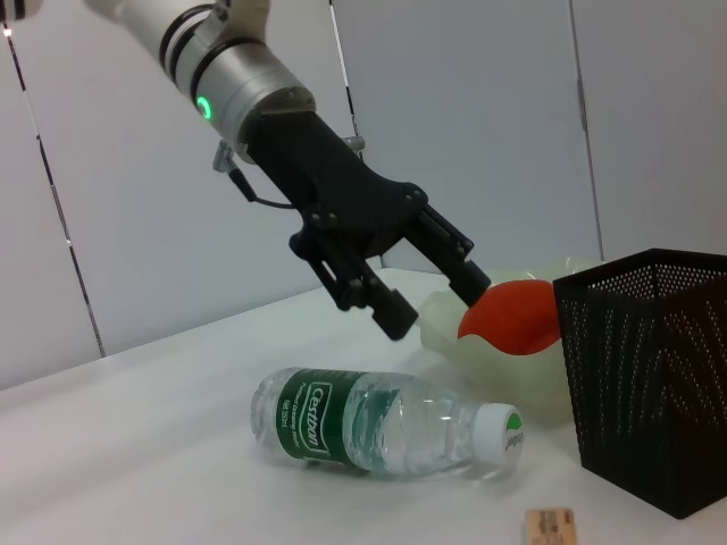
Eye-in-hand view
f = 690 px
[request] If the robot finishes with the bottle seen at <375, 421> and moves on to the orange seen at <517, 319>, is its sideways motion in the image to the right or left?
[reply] right
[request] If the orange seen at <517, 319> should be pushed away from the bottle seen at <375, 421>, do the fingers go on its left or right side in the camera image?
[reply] left
